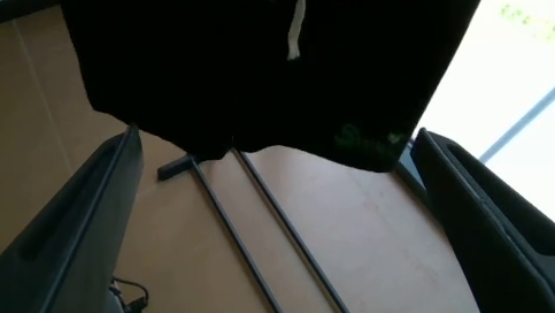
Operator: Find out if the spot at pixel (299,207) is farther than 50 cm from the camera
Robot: Yep.
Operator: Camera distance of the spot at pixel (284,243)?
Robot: Roughly 113.5 cm.
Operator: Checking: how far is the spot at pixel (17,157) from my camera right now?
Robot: Roughly 115.6 cm.
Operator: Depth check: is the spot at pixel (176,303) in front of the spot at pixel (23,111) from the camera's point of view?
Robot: Yep.
